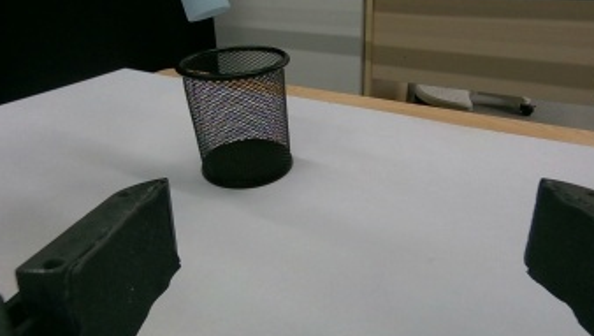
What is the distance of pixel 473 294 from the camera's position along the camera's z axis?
0.690 ft

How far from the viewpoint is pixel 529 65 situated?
124.0 centimetres

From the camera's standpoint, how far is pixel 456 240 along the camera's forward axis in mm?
251

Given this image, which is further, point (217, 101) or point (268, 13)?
point (268, 13)

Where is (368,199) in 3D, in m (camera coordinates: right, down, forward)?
(0.056, 0.025, 0.298)

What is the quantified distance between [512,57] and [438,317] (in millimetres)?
1327

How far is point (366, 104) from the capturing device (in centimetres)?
52.5

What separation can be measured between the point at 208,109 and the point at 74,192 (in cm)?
14.2

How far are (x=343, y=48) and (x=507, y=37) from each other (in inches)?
23.34

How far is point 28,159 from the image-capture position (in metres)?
0.390

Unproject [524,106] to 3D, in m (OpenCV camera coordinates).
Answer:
(1.170, -0.316, 1.899)

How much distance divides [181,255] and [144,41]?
43.02 inches

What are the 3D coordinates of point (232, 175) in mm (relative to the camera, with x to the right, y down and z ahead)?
(-52, 6, 319)

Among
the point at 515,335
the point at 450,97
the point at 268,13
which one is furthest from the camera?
the point at 450,97

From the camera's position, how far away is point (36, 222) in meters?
0.296

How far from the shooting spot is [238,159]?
31.3cm

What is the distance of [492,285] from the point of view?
0.214m

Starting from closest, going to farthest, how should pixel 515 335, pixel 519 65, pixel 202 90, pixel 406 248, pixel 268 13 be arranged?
pixel 515 335, pixel 406 248, pixel 202 90, pixel 519 65, pixel 268 13

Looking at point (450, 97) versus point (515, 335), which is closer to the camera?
point (515, 335)

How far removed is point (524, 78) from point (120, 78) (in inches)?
49.36

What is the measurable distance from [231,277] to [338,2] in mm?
1423

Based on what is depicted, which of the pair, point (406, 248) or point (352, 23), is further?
point (352, 23)

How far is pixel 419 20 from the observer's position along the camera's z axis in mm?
1357
